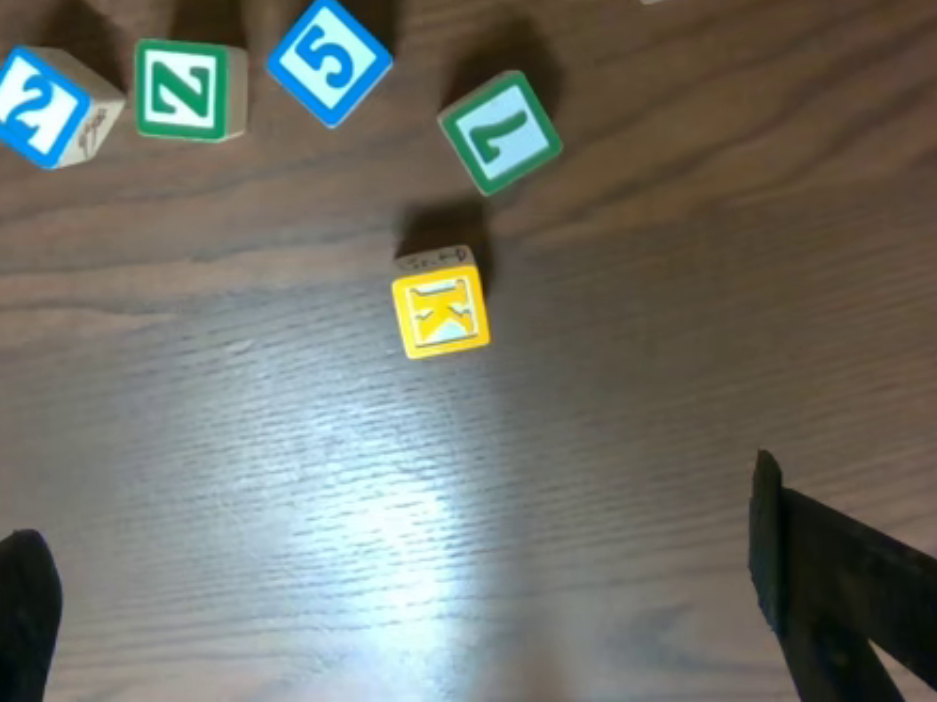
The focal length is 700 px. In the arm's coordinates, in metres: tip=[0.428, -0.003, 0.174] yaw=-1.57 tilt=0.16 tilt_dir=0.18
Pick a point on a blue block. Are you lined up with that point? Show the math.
Blue block: at (35, 105)
Where the gripper would land: (395, 297)
Gap right in the image ≈ -0.118 m
Gap up in the image ≈ 0.063 m
Image right, in the arm's axes = (cos(yaw), sin(yaw)) = (cos(-1.57), sin(-1.57)) = (0.001, -1.000)
Image up, in the arm's axes = (-sin(yaw), cos(yaw)) = (1.000, 0.001)
Move = gap right × image right + gap up × image up = -0.118 × (0.001, -1.000) + 0.063 × (1.000, 0.001) = (0.063, 0.118) m
Goal = tip + move = (0.428, -0.003) + (0.063, 0.118) = (0.491, 0.115) m
Length of the move = √(0.063² + 0.118²) = 0.134 m
Lined up (within 0.02 m)? 0.134 ≥ 0.02, so no
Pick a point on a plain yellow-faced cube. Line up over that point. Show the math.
Plain yellow-faced cube: at (438, 286)
Where the gripper would land: (395, 297)
Gap right in the image ≈ 0.015 m
Gap up in the image ≈ 0.004 m
Image right, in the arm's axes = (cos(yaw), sin(yaw)) = (cos(-1.57), sin(-1.57)) = (0.001, -1.000)
Image up, in the arm's axes = (-sin(yaw), cos(yaw)) = (1.000, 0.001)
Move = gap right × image right + gap up × image up = 0.015 × (0.001, -1.000) + 0.004 × (1.000, 0.001) = (0.004, -0.015) m
Goal = tip + move = (0.428, -0.003) + (0.004, -0.015) = (0.432, -0.018) m
Length of the move = √(0.004² + (-0.015)²) = 0.016 m
Already lined up (within 0.02 m)? 0.016 < 0.02, so yes
